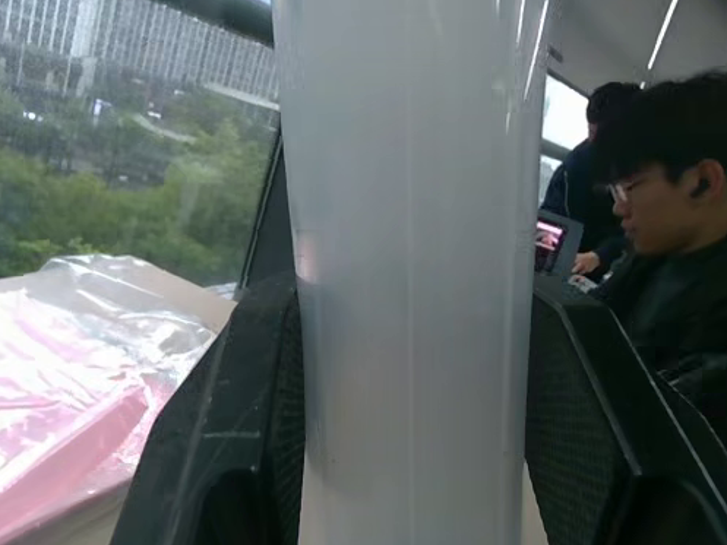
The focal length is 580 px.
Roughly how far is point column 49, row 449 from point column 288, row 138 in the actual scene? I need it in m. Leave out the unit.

0.376

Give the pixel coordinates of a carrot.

carrot not found

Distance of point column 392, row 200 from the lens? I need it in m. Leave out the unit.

0.071

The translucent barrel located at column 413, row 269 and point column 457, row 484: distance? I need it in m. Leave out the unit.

0.033

